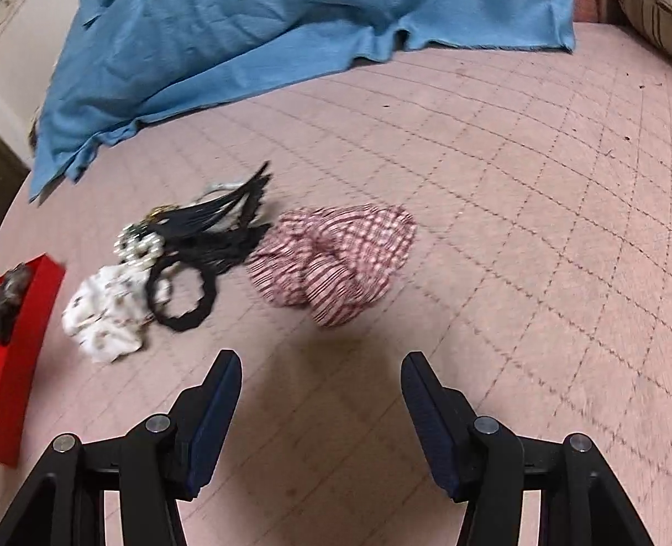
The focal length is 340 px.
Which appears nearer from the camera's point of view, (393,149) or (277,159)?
(393,149)

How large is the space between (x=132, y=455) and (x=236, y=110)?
380 millimetres

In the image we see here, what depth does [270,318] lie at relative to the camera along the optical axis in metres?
0.193

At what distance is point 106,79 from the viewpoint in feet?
1.249

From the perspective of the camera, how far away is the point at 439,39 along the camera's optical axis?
1.007 feet

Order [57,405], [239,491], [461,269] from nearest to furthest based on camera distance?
1. [239,491]
2. [461,269]
3. [57,405]

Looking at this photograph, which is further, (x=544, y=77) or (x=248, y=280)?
(x=544, y=77)

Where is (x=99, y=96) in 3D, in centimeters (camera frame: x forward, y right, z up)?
(39.8, -38.1, 28.8)

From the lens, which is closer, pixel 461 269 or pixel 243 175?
pixel 461 269

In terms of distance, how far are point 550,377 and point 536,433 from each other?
0.027 meters

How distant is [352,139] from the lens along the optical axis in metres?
0.257

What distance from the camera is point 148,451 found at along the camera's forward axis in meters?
0.061

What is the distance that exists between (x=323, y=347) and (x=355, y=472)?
67mm

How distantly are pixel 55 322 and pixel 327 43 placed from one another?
0.448 metres

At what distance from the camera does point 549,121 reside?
0.206 metres

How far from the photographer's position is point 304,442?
14.9 centimetres

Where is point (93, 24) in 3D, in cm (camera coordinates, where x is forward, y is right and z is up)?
(44.9, -52.9, 55.4)

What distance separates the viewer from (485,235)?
17.9cm

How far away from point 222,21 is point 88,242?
1.061ft

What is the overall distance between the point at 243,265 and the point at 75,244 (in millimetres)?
273

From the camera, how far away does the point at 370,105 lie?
27.6 centimetres

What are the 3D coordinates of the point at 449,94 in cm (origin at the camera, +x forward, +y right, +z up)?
(25.6, 10.0, 15.5)

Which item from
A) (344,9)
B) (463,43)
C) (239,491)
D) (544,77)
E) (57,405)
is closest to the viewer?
(239,491)
